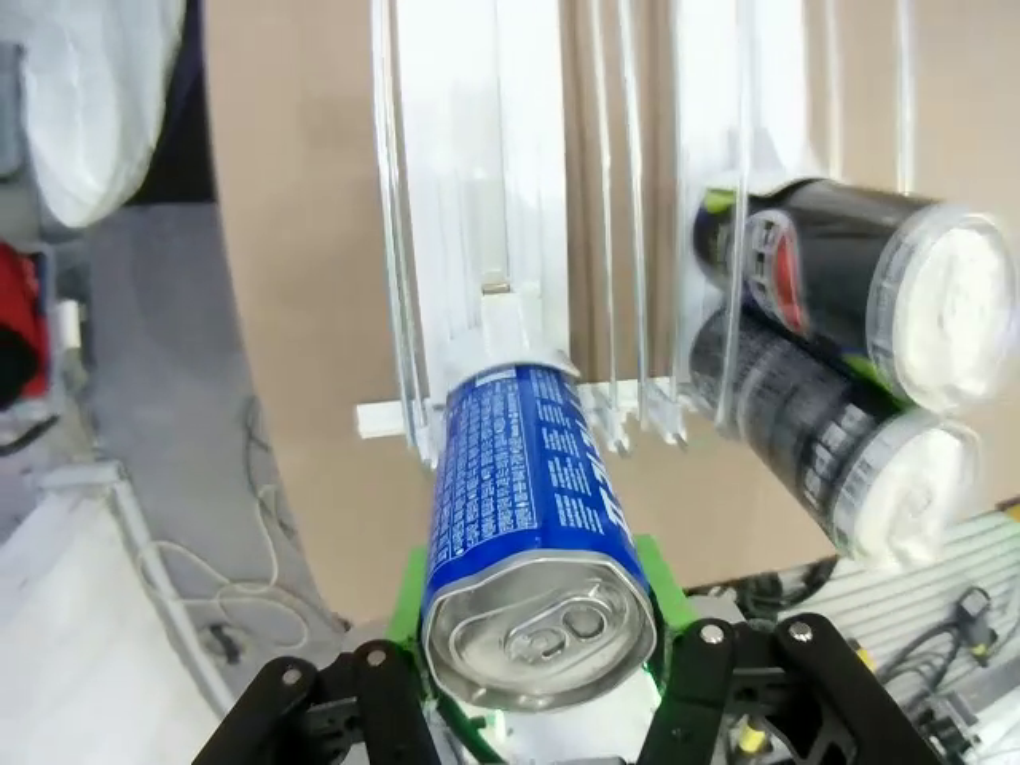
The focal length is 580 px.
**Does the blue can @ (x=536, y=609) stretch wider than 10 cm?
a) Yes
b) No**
b

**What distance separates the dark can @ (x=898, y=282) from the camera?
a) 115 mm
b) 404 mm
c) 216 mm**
a

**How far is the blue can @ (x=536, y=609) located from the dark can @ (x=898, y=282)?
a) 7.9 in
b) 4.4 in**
b

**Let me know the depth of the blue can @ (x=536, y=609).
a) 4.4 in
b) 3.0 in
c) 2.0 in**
a

